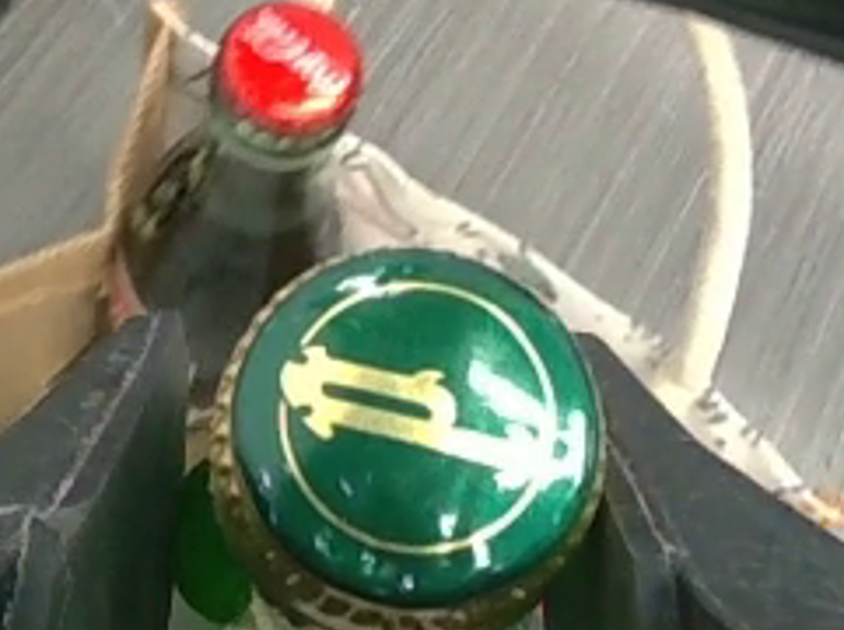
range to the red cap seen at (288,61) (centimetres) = 25
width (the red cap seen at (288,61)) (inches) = 1
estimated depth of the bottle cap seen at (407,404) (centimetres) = 10
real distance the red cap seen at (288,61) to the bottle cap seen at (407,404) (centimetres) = 15
